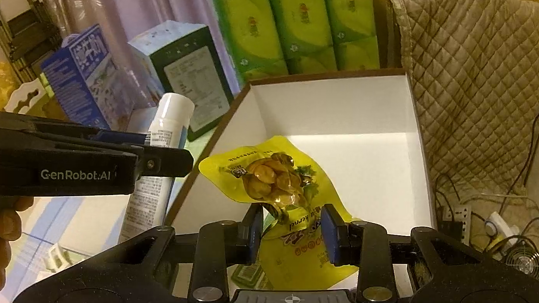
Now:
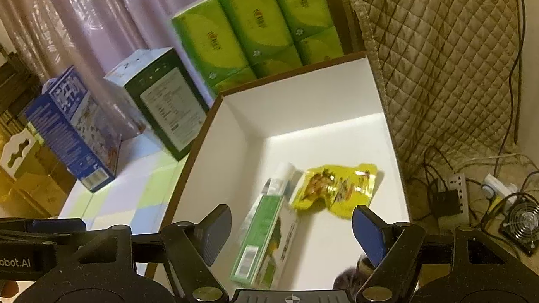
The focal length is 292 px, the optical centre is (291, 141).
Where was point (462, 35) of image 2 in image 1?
[496, 70]
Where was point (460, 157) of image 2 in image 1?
[469, 189]
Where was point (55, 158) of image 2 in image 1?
[62, 115]
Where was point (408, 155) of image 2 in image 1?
hidden
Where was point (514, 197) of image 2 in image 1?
[515, 240]
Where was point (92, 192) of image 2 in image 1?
hidden
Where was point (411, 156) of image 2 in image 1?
hidden
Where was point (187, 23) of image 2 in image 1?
[228, 3]
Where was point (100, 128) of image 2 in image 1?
[114, 93]
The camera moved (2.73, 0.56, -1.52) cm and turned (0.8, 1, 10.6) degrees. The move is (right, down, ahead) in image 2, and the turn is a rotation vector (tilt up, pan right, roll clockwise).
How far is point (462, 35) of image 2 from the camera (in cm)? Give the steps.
In image 1: (496, 70)
Lens distortion: too large to triangulate
Estimated depth ~ 52.3 cm
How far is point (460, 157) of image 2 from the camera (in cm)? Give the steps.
In image 1: (469, 189)
Lens distortion: too large to triangulate
Estimated depth ~ 69.9 cm
